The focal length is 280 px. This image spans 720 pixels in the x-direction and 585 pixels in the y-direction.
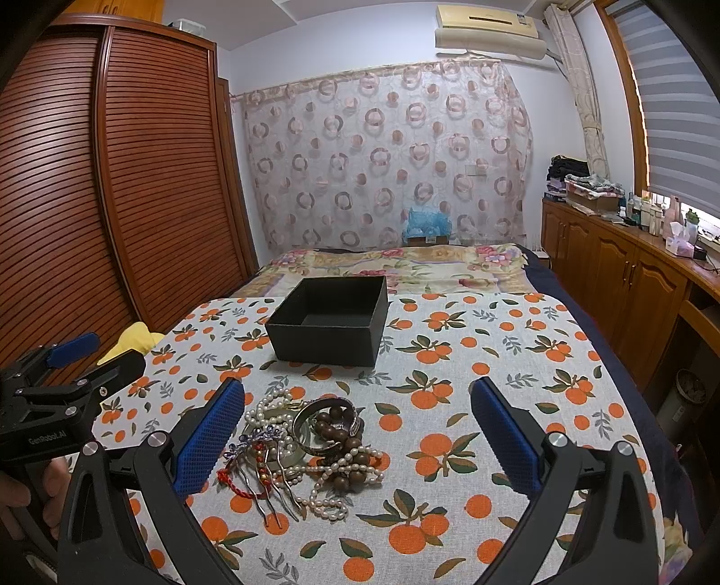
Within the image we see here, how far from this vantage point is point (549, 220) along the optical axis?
1.724 m

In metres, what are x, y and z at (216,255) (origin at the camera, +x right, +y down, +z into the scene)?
(-0.690, -0.233, 1.206)

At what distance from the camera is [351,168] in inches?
77.96

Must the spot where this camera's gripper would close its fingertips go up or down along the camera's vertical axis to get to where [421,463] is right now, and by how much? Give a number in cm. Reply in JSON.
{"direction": "down", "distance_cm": 9.6}

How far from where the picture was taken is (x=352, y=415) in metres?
0.240

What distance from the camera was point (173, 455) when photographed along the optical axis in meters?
0.060

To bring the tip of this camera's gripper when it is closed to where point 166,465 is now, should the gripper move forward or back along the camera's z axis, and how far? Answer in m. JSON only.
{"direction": "back", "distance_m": 0.073}

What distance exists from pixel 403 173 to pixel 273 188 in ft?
3.563

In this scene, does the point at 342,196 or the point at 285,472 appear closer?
the point at 285,472

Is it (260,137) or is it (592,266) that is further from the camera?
(260,137)

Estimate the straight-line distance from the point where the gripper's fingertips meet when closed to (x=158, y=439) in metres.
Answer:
0.093

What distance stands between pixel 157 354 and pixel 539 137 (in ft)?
8.254

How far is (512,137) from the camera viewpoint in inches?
62.21

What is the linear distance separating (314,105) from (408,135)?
78.2 cm

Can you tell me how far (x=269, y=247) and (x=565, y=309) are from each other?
242.4 centimetres

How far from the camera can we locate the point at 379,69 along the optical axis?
1542mm

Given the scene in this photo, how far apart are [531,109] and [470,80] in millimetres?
529

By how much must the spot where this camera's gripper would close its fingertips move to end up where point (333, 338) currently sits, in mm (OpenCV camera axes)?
(-29, 2, 172)

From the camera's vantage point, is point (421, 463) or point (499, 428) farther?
point (421, 463)

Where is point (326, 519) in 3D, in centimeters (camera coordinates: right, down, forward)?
(-2.5, 16.4, 16.3)

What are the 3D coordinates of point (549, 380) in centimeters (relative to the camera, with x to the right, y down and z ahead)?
(20.9, 8.4, 24.2)

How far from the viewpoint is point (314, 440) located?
0.763 feet

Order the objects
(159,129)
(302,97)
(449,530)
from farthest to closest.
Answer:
(302,97)
(159,129)
(449,530)

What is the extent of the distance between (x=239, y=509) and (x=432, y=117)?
89.41 inches

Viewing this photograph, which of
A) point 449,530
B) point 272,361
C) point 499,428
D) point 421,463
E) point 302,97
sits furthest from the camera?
point 302,97

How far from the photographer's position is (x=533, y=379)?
0.820 feet

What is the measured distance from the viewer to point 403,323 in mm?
382
